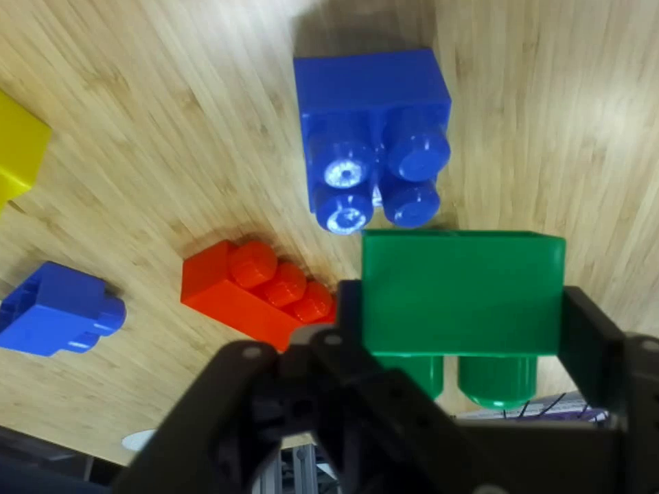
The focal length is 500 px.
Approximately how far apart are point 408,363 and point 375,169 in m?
0.100

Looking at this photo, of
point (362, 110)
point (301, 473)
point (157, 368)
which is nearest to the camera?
point (362, 110)

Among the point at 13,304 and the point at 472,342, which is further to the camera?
the point at 13,304

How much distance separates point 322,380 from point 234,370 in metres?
0.020

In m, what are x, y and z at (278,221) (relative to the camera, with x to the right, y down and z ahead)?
(-0.031, -0.016, 0.318)

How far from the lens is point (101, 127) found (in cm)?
25.1

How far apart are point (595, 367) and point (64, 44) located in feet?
0.755

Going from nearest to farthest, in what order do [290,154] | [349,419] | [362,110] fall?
[349,419] → [362,110] → [290,154]

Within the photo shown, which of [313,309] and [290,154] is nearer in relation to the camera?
[290,154]

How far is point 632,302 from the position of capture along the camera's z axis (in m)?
0.452

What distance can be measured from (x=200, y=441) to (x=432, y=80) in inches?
6.99

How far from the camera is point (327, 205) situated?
22.3 cm

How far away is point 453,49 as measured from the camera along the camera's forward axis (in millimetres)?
228

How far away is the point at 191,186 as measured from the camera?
0.945 ft

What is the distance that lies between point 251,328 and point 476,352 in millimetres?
238

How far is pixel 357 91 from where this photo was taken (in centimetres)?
21.3

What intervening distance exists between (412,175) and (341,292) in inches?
3.21

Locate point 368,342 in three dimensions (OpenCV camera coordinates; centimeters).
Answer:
(1.1, 2.8, 14.7)

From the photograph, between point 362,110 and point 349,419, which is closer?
point 349,419

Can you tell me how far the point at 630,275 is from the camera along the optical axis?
0.411 m

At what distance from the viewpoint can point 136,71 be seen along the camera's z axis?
0.228 m

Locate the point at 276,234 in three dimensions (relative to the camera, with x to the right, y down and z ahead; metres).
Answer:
(-0.034, -0.008, 0.328)

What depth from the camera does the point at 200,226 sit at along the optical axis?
1.036ft
